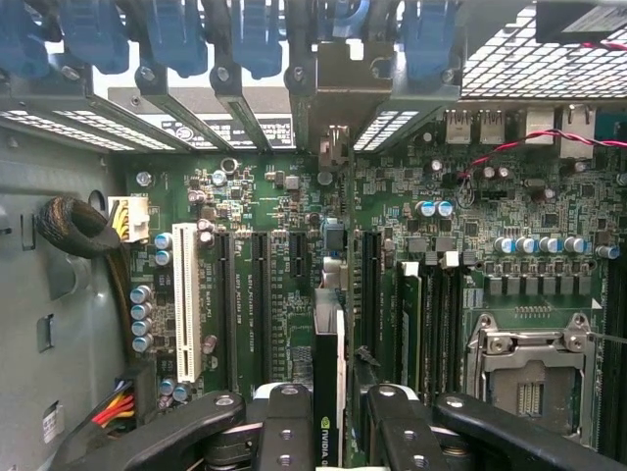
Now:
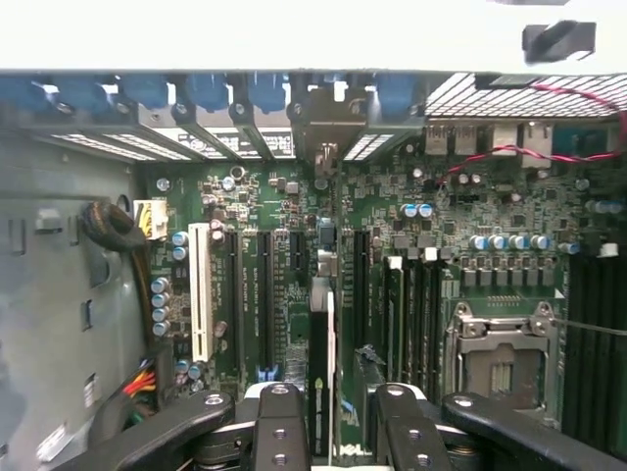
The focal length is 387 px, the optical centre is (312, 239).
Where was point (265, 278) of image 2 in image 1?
[260, 285]
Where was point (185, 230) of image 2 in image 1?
[169, 231]
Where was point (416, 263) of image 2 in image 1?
[435, 269]
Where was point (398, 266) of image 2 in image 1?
[414, 273]
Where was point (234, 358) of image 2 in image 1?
[226, 377]
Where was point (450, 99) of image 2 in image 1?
[483, 73]
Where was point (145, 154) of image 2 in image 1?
[119, 142]
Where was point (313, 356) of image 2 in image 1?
[316, 385]
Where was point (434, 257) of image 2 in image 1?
[455, 262]
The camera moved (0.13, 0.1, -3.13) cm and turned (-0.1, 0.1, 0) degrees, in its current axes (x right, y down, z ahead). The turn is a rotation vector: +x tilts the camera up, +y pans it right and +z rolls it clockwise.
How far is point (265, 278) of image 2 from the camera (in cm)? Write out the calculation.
In image 1: (260, 285)
Lens distortion: small
Corrected for the turn = (260, 285) rotated by (0.1, -0.1, 0) degrees = (259, 284)
Parallax in x = 259 - 265 = -6 px, too small to triangulate
Depth by eye ~ 24.7 cm
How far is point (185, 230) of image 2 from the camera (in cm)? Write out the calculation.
In image 1: (169, 231)
Lens distortion: small
Corrected for the turn = (169, 231) rotated by (0.1, -0.1, 0) degrees = (168, 230)
Parallax in x = 168 - 185 = -17 px
Pixels from centre = 168 - 312 = -144 px
Depth = (focal length * move right - pixels from centre * move ahead) / parallax = (387 * 0.13 - (-144) * (-3.13)) / (-17) = (50.31 - 450.72) / (-17) = -400.41 / (-17) = 23.6 cm
